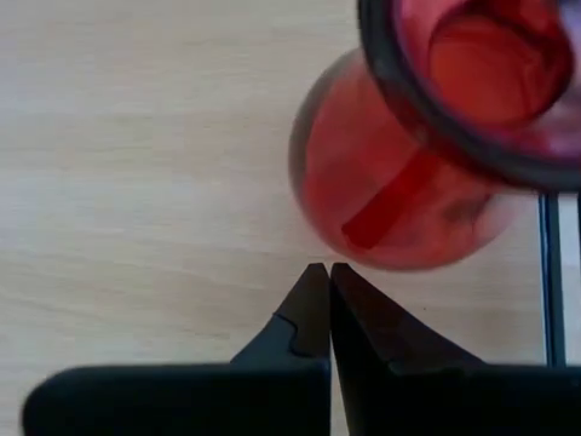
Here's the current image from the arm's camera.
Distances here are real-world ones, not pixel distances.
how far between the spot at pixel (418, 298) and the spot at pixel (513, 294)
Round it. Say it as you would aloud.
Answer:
Three centimetres
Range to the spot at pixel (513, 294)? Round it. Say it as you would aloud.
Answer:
Fourteen centimetres
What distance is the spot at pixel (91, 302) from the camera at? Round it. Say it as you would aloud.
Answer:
Fourteen centimetres
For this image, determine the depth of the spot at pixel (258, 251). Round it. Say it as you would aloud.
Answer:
Fourteen centimetres
